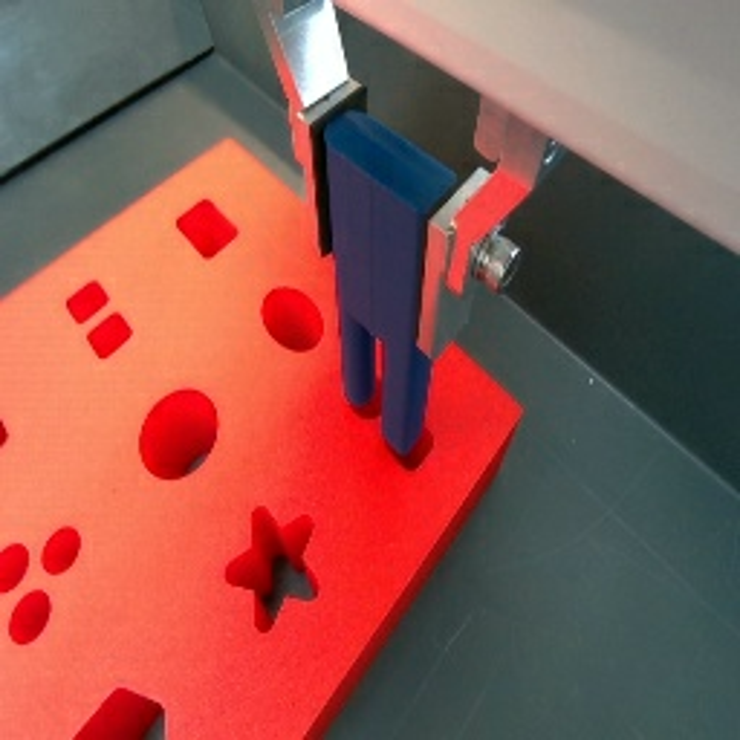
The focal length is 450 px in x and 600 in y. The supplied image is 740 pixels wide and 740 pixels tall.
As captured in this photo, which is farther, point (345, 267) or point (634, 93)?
point (345, 267)

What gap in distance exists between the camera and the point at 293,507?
19.1 cm

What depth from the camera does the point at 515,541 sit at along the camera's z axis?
23.4 cm

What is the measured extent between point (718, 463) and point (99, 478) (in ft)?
1.033

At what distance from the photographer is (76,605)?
0.175 meters

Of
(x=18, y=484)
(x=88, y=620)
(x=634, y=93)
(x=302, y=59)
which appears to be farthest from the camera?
(x=18, y=484)

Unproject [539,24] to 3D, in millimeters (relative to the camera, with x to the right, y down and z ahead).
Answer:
(27, -39, 67)

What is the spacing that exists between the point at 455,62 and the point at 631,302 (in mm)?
211

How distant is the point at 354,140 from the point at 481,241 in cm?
4.2

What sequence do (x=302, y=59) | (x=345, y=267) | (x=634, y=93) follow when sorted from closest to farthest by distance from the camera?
(x=634, y=93) < (x=302, y=59) < (x=345, y=267)

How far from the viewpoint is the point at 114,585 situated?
17.8 cm

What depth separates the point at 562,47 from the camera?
66 millimetres

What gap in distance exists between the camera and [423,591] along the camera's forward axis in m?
0.224

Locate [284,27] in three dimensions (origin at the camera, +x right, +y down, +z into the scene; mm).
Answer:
(-20, -68, 118)

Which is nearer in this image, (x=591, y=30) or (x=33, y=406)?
(x=591, y=30)

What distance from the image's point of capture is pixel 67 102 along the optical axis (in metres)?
0.378

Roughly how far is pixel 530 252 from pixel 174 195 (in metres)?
0.221

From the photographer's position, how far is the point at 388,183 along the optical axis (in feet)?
0.381

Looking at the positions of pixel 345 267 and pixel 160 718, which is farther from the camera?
pixel 160 718

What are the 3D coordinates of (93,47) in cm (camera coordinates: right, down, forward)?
(-23.2, -21.0, 38.7)

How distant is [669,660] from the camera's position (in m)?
0.209

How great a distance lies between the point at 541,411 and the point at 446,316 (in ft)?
0.528

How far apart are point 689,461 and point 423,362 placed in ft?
0.637
